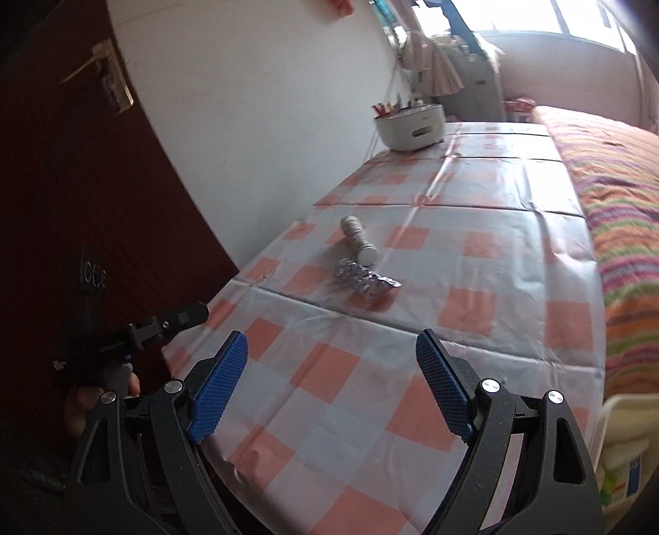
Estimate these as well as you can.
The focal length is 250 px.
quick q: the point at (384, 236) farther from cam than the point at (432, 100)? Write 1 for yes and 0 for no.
0

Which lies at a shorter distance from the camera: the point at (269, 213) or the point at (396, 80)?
The point at (269, 213)

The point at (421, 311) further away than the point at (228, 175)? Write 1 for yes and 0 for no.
0

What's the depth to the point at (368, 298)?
Roughly 28.4 centimetres

